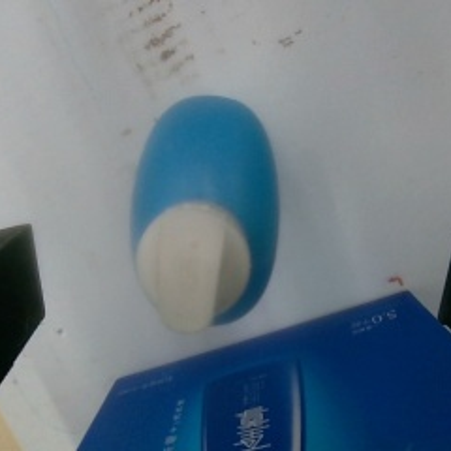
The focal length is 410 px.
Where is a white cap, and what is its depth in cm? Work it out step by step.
Location: (192, 252)
Opposite edges: (167, 210), (219, 313)
Size in the image = sqrt((219 - 167)^2 + (313 - 210)^2) = 115 px
True size ≈ 3.2 cm
Depth = focal length * true size / size in the image = 410 * 3.2 / 115 = 11.4 cm
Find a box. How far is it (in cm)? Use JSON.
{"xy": [363, 380], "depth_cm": 22.9}
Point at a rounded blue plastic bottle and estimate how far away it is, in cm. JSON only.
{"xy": [205, 198], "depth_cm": 12.6}
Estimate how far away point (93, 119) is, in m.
0.295
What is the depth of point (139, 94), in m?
0.288
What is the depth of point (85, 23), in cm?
28.0
